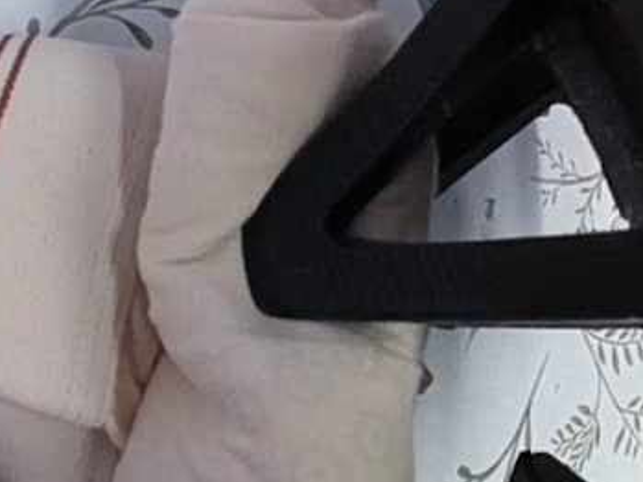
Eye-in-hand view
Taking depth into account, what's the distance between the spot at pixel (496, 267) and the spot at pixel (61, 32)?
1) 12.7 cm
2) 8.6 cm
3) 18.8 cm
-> 2
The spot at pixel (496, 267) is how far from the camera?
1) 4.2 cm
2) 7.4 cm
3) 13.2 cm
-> 2
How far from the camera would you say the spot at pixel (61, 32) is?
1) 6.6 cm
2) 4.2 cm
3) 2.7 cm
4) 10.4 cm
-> 4
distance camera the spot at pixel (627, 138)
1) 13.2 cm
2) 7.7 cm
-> 2
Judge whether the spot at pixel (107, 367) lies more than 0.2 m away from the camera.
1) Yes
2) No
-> 2
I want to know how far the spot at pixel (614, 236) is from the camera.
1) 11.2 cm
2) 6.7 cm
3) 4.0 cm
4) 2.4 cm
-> 2
